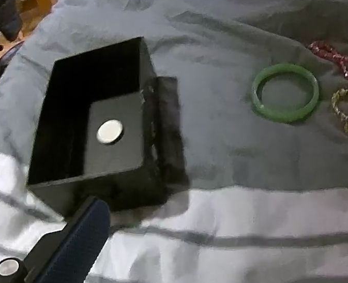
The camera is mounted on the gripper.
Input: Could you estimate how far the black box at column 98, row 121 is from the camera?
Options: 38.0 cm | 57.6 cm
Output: 38.0 cm
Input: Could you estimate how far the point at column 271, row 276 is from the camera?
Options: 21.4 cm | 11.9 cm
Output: 21.4 cm
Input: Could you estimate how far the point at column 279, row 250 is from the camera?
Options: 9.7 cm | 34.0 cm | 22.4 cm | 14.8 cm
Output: 22.4 cm
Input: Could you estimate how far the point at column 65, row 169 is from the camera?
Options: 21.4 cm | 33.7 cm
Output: 33.7 cm
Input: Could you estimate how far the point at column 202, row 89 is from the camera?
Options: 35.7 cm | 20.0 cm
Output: 35.7 cm
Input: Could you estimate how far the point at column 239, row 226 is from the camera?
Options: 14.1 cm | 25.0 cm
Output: 25.0 cm
